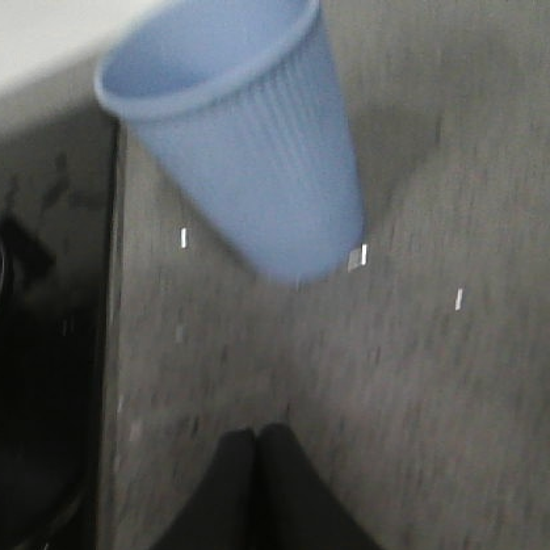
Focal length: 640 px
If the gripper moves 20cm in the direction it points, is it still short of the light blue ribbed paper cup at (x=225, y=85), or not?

nope

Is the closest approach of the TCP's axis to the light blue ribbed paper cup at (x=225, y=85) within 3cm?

nope

